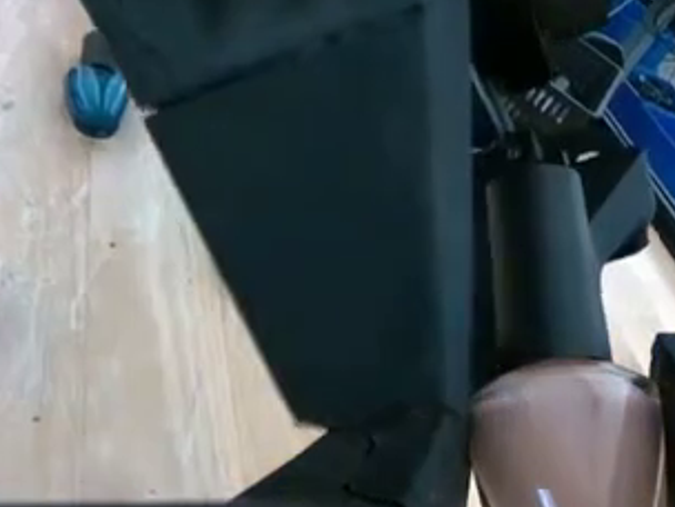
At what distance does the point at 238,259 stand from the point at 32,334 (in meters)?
0.198

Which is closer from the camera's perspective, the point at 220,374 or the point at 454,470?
the point at 454,470

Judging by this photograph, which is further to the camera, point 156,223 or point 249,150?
point 156,223

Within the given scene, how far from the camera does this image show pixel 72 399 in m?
0.242

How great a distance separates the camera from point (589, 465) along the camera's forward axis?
0.086 m

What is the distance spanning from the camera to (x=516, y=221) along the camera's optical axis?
0.352 feet

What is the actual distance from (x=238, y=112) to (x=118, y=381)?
7.72 inches

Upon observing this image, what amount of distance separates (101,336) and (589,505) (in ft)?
0.678

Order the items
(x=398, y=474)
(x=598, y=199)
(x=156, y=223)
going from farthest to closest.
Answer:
(x=156, y=223) → (x=598, y=199) → (x=398, y=474)

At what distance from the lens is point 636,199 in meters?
0.150

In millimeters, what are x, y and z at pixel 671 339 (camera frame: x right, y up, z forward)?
(47, -12, 95)

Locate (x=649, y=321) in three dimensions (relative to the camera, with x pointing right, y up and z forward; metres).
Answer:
(0.195, -0.043, 0.425)

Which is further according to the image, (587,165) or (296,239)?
(587,165)

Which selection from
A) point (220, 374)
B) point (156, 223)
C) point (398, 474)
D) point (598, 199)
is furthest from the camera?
point (156, 223)

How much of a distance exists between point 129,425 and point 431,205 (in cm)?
19.4

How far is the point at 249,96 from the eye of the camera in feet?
0.241

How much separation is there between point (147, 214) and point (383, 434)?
254 millimetres

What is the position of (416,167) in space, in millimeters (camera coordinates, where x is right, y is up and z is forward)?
(8, 9, 72)

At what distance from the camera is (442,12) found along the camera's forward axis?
0.074 meters

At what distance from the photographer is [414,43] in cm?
7.0

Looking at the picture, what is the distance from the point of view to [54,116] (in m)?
0.329

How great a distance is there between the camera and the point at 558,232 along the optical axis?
0.104 metres

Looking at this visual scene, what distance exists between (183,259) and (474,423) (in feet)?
0.730
